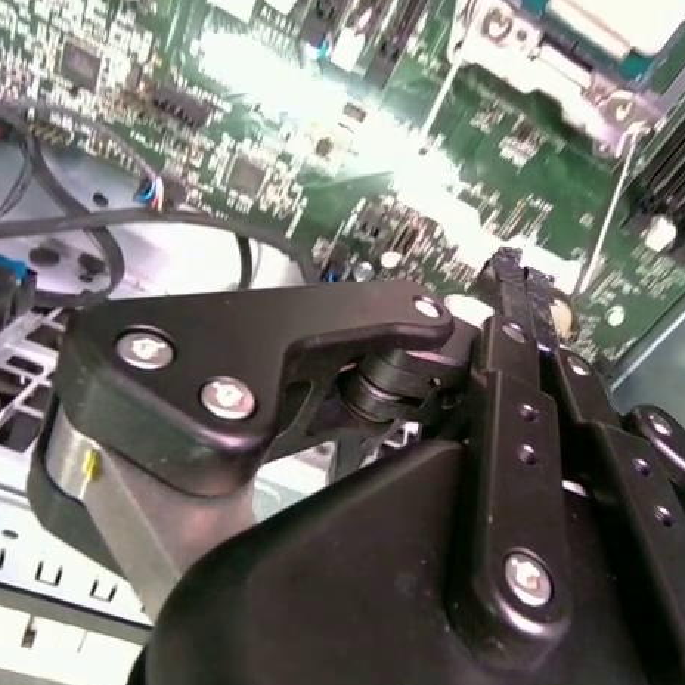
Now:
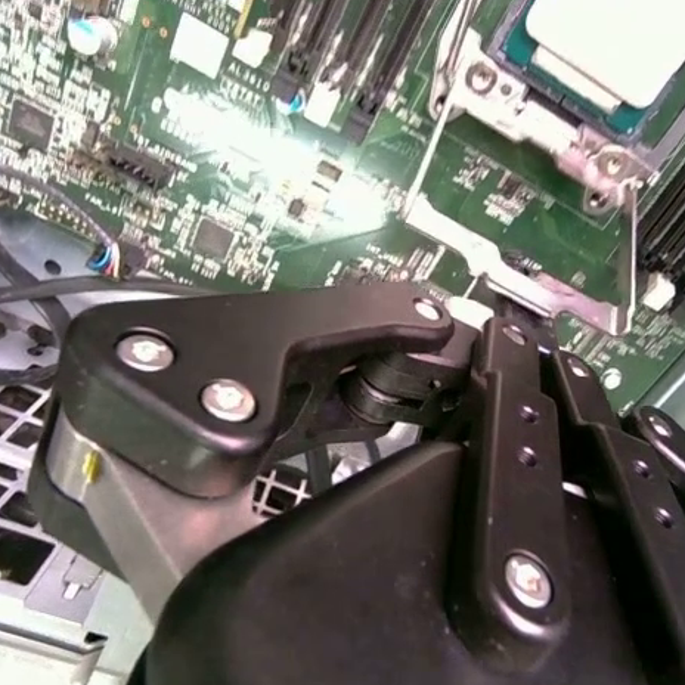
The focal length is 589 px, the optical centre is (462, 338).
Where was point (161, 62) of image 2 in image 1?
[198, 7]
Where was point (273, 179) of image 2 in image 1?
[302, 120]
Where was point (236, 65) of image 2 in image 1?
[268, 10]
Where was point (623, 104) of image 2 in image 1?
[632, 51]
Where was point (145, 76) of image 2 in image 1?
[184, 19]
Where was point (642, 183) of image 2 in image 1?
[650, 129]
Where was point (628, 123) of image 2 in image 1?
[637, 70]
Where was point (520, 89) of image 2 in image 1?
[535, 35]
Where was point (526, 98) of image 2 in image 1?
[540, 43]
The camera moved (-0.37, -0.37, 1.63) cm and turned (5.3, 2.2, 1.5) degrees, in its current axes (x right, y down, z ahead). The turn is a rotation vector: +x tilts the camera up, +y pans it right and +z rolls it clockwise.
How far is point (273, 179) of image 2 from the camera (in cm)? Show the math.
Same point in image 1: (302, 120)
Lens distortion: small
Without the rotation = (302, 120) rotated by (-5.3, -2.2, -1.5) degrees = (278, 182)
Shift in x = 278 - 273 = 5 px, too small to triangulate
Depth ≈ 18.0 cm
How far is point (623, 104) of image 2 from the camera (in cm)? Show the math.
Same point in image 1: (632, 51)
Lens distortion: small
Without the rotation = (632, 51) rotated by (-5.3, -2.2, -1.5) degrees = (595, 114)
Shift in x = 595 - 623 = -28 px
Pixels from centre = 595 - 462 = 133 px
Depth = (focal length · move right - pixels from centre · move ahead) / shift = (589 · (-0.37) - 133 · 1.63) / (-28) = (-217.93 - 216.79) / (-28) = -434.72 / (-28) = 15.5 cm
